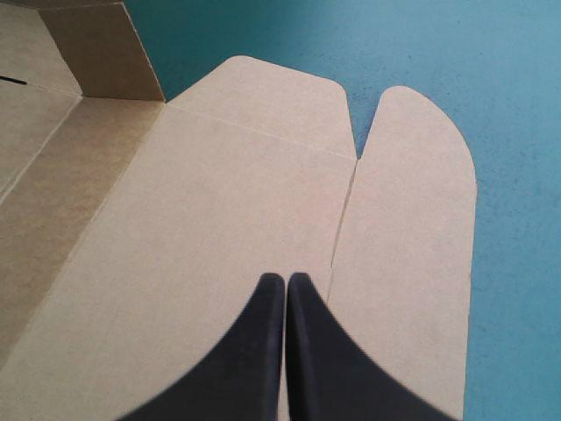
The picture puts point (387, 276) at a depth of 324 millimeters.
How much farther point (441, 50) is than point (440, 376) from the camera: 181 millimeters.
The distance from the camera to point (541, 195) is 364 millimeters.
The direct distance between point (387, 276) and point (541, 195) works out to 155 millimeters.
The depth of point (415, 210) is 357 millimeters.
